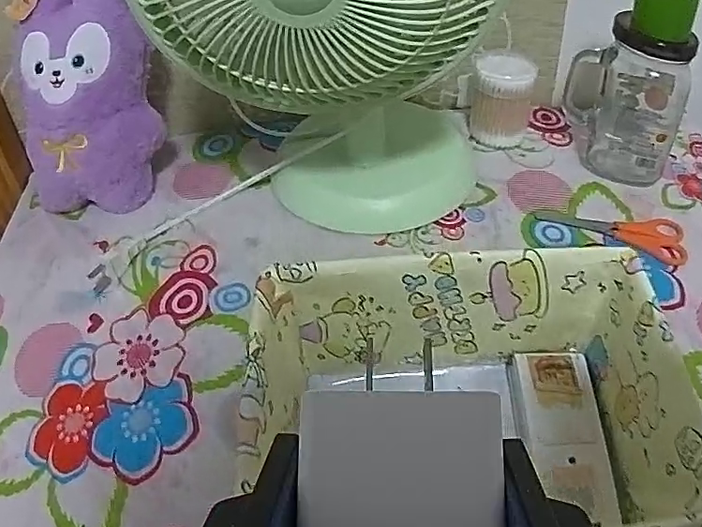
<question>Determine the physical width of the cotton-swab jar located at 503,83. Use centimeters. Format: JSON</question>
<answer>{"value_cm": 5.4}</answer>
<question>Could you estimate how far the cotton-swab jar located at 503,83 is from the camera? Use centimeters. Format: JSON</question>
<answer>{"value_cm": 46.0}</answer>
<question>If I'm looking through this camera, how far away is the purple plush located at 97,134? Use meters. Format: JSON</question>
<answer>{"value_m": 0.408}</answer>
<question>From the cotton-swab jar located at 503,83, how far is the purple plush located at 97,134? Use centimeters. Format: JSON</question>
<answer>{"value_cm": 34.1}</answer>
